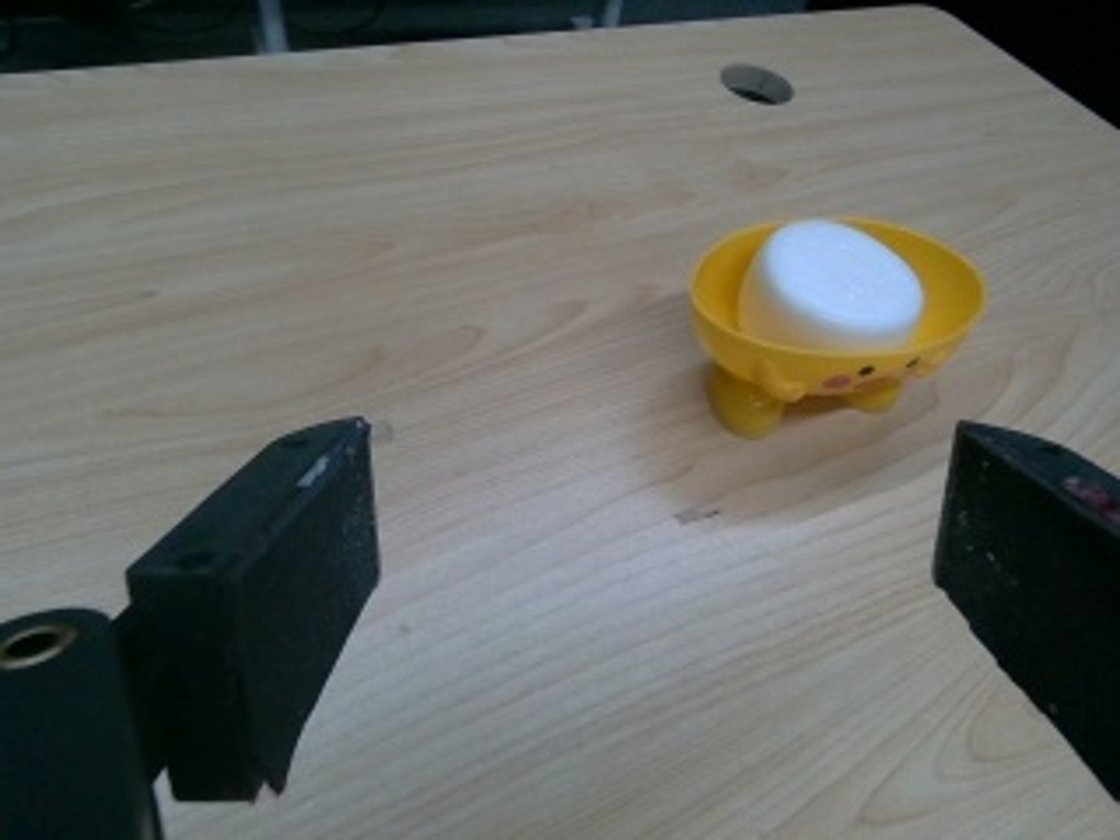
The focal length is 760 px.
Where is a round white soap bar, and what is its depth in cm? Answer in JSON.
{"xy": [827, 292], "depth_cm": 27.2}
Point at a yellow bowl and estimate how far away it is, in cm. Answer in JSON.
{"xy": [768, 376], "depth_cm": 27.2}
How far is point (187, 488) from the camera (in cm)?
25.4
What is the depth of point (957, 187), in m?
0.458
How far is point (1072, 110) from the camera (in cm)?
55.5
